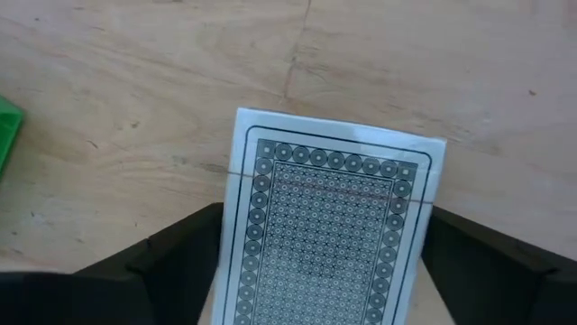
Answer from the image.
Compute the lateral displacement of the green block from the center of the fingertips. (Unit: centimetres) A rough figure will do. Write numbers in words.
twelve centimetres to the left
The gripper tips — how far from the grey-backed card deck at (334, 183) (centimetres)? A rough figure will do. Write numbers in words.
two centimetres
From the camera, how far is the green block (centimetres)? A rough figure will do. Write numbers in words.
eleven centimetres
